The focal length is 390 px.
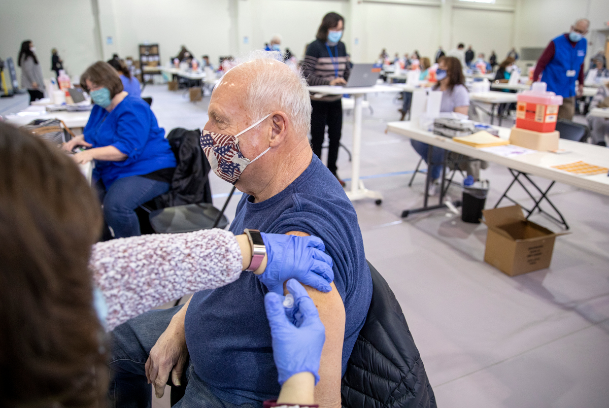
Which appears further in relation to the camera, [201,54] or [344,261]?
[201,54]

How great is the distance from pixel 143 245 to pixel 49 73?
16808 mm

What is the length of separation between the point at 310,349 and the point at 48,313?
1.35ft

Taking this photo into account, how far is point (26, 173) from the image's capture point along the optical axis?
418 millimetres

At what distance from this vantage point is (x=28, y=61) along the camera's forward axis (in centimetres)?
858

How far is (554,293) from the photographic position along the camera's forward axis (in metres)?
2.33

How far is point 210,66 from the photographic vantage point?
11.5 m

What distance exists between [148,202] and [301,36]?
628 inches

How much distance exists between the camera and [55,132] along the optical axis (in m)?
2.50

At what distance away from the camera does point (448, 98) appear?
12.1 feet

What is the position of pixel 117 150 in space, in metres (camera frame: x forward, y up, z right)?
(2.35, 0.32, -1.12)

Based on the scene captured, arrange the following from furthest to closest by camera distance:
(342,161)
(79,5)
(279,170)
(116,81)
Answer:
1. (79,5)
2. (342,161)
3. (116,81)
4. (279,170)

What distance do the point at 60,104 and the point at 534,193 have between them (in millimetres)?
4905

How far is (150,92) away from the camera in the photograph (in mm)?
12930

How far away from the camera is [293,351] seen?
2.20 feet

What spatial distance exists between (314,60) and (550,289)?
274cm

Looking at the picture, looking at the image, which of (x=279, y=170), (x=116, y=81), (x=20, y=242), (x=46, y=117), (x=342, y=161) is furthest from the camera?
(x=342, y=161)

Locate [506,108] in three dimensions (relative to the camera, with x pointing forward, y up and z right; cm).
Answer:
(905, 221, 466)

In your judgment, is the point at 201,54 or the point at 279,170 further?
the point at 201,54

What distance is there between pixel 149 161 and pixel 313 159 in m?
1.69

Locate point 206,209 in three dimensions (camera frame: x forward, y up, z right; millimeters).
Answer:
(2352, -35, -586)

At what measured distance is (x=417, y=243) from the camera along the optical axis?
2986 millimetres
